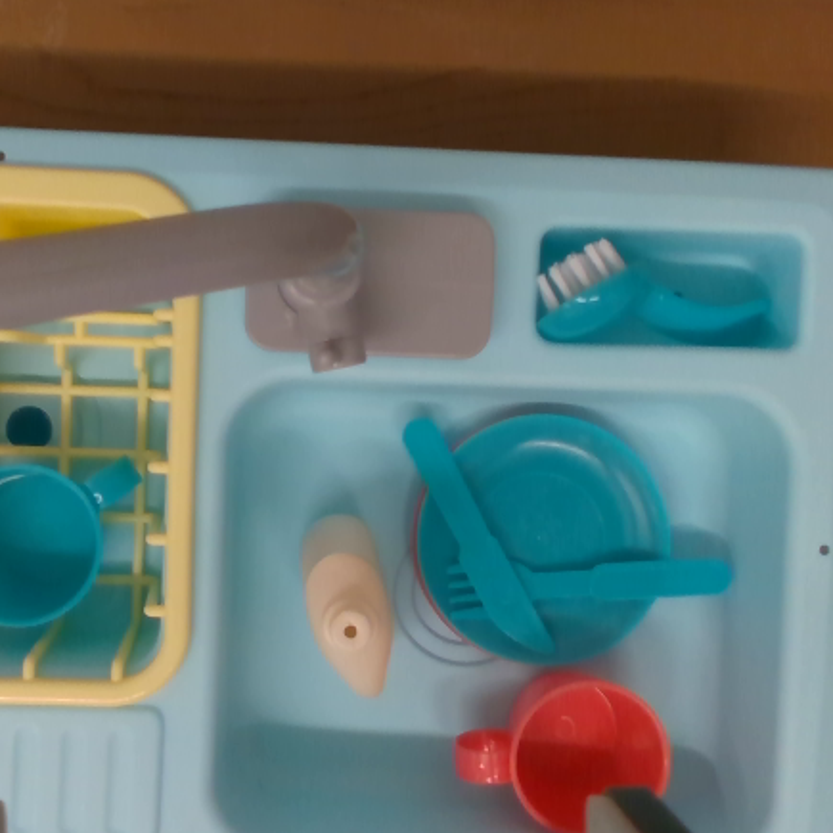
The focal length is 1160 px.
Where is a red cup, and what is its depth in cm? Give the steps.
Location: (583, 738)
Opposite edges: (520, 795), (644, 702)
Apparent size = sqrt((644 - 520)**2 + (795 - 702)**2) = 155 px
Real size ~ 6.0 cm
Distance = focal length * real size / apparent size = 1160 * 6.0 / 155 = 44.9 cm
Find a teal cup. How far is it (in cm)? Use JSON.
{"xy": [20, 533], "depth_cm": 46.5}
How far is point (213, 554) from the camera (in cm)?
41.3
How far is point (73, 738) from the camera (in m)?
0.42
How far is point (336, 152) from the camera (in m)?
0.41
